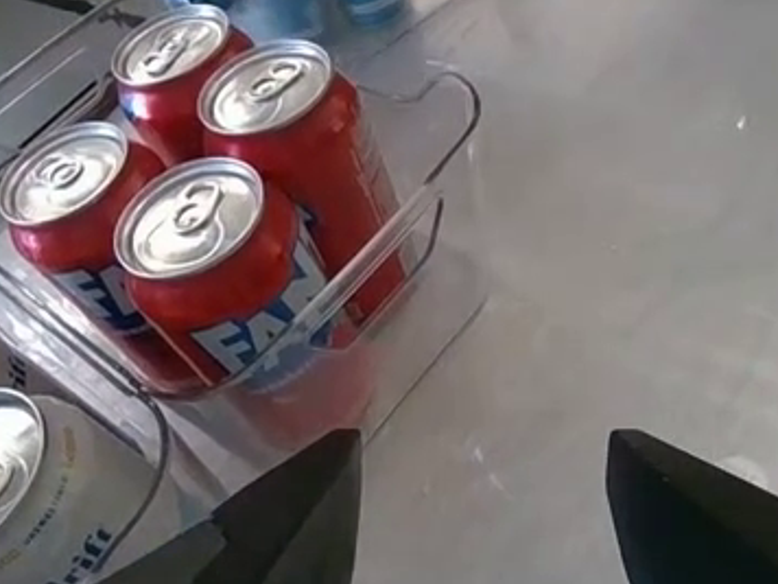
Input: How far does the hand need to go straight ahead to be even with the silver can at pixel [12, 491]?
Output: 7.2 cm
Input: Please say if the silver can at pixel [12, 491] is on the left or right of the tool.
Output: left
